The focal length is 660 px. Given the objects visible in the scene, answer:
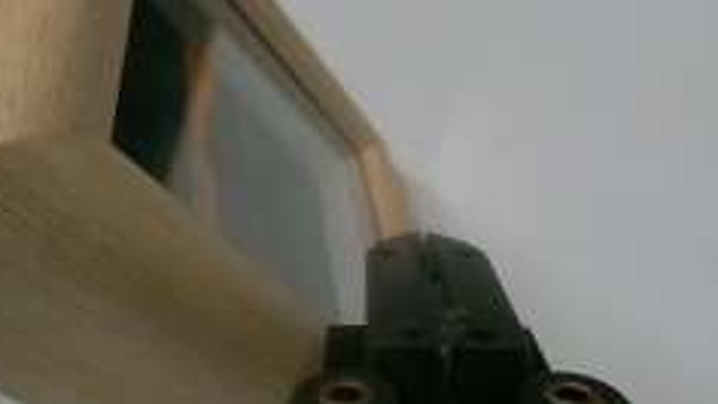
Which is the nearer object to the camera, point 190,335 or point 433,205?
point 190,335

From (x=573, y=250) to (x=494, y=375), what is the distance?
124 mm

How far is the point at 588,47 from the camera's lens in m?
0.261

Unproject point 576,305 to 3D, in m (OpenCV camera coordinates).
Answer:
(0.059, 0.028, 0.177)

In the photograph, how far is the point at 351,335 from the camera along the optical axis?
88mm

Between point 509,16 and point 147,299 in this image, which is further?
point 509,16

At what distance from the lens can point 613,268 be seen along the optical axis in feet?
0.604

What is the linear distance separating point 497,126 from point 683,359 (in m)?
0.104

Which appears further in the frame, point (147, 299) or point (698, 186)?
point (698, 186)

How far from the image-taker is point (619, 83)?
0.795 ft

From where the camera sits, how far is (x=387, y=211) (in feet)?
0.572

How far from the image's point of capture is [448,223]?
0.205 metres

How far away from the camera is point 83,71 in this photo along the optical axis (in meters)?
0.062

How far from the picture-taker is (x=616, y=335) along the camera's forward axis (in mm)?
169

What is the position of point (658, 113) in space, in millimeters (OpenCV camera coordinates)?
(102, -30, 228)

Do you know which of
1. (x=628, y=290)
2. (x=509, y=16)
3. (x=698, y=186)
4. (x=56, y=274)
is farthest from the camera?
(x=509, y=16)

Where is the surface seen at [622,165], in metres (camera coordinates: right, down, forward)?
(0.084, -0.011, 0.213)

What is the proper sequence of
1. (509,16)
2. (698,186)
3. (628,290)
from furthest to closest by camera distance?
1. (509,16)
2. (698,186)
3. (628,290)

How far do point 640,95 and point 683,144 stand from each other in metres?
0.028

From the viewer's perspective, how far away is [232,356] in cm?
7.5

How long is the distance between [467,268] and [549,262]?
0.100 m

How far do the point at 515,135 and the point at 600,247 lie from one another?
0.184 ft

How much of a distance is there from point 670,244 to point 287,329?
14.5 centimetres
